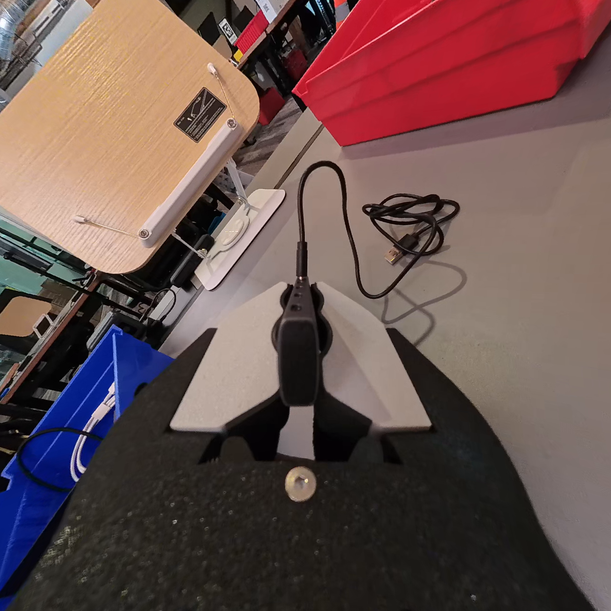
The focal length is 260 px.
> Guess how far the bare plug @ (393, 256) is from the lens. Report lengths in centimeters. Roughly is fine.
approx. 23 centimeters
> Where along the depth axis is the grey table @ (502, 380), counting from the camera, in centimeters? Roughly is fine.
approx. 14 centimeters
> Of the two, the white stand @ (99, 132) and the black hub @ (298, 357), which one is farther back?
the white stand
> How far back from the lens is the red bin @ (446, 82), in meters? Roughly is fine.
approx. 0.24 meters
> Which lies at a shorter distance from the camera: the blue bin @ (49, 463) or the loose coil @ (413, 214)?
the loose coil
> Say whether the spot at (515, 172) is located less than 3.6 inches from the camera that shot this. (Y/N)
N
